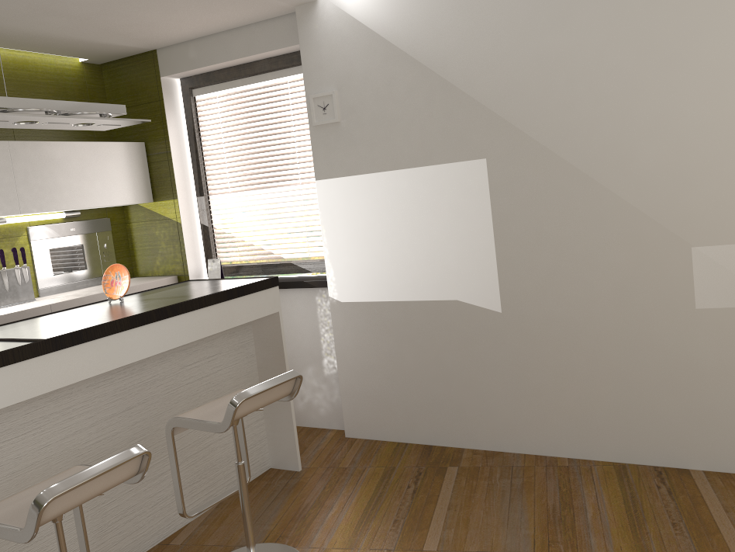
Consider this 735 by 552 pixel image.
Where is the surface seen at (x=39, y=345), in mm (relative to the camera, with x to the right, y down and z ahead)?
(-1208, 255, 2540)

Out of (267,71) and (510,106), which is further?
(267,71)

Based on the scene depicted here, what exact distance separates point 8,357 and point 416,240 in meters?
2.23

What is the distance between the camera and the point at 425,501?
341 centimetres

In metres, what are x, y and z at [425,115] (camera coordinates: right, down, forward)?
(0.32, -0.89, 3.80)

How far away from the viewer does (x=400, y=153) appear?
391cm

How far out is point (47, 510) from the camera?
1885 mm

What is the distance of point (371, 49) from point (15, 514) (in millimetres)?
2933

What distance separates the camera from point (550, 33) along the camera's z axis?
3421 millimetres

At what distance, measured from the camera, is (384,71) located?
388cm

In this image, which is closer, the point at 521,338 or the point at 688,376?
the point at 688,376

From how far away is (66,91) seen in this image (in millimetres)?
4796

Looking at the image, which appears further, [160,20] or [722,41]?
[160,20]

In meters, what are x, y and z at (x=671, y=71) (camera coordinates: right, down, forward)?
(1.41, -0.95, 3.19)

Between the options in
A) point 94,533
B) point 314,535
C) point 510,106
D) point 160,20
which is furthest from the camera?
point 160,20

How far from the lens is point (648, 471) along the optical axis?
3459 mm

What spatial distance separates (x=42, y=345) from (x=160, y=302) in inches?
31.0

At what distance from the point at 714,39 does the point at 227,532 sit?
3.21 metres

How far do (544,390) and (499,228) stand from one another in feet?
2.99

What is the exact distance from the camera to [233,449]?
377cm

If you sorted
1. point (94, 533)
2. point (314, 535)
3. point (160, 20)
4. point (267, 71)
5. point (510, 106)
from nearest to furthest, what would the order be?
point (94, 533) → point (314, 535) → point (510, 106) → point (160, 20) → point (267, 71)

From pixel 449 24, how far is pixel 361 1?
56 cm

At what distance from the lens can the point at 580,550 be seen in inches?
111
